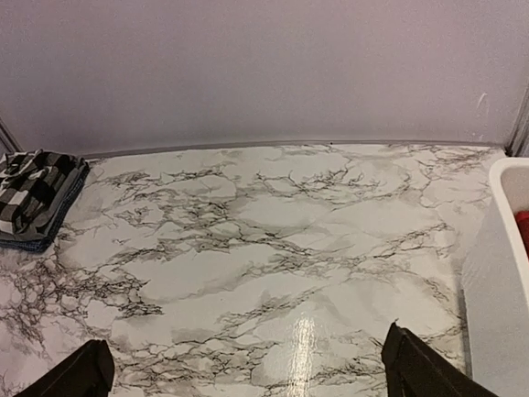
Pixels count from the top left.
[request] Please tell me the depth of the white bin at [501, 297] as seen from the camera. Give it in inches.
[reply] 7.6
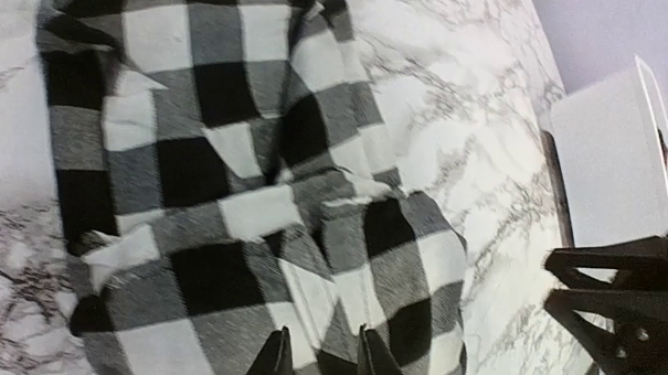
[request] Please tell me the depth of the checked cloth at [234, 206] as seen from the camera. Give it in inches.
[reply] 7.3
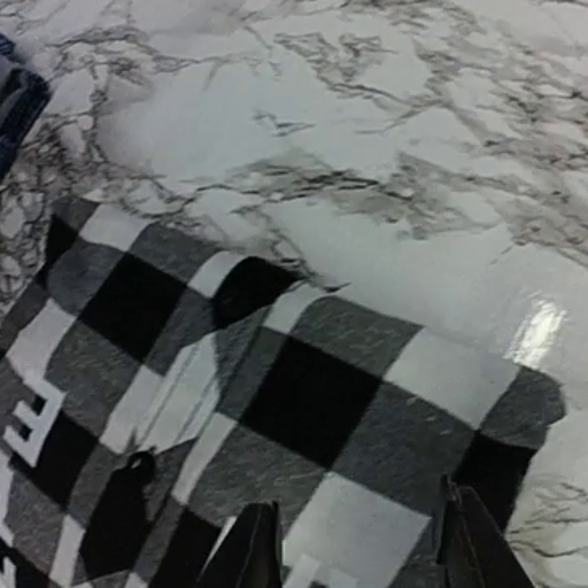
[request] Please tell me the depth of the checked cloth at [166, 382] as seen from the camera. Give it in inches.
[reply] 8.0
